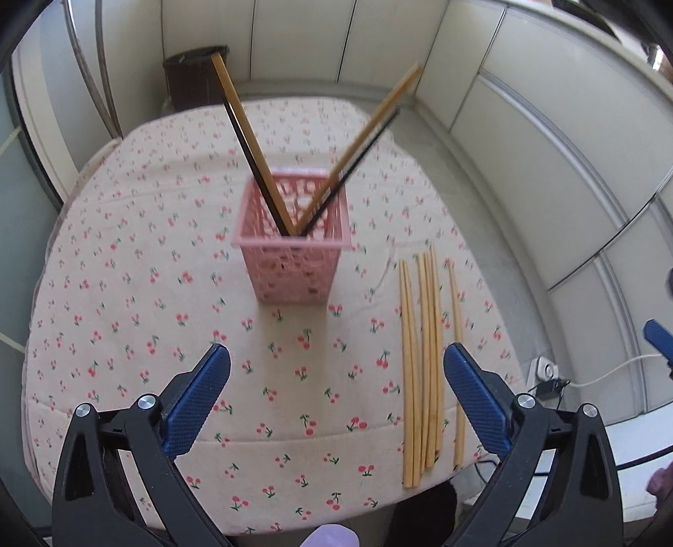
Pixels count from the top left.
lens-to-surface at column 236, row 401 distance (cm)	19.5
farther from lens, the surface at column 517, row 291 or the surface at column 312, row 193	surface at column 517, row 291
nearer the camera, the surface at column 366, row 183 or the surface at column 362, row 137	surface at column 362, row 137
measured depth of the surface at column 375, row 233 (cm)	31.1
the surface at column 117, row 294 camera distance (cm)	21.5
